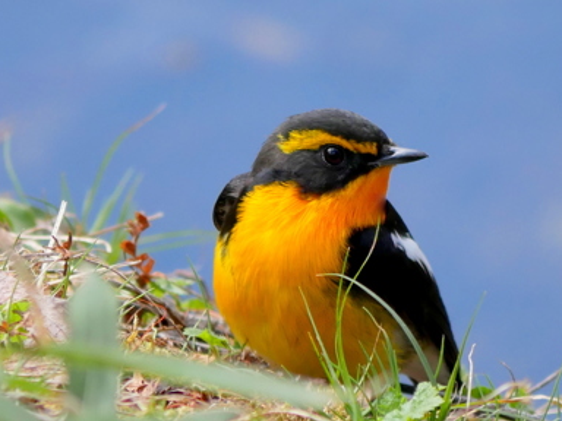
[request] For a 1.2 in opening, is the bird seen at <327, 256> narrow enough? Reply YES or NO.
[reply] NO
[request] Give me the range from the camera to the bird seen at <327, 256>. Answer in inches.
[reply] 15.9 in
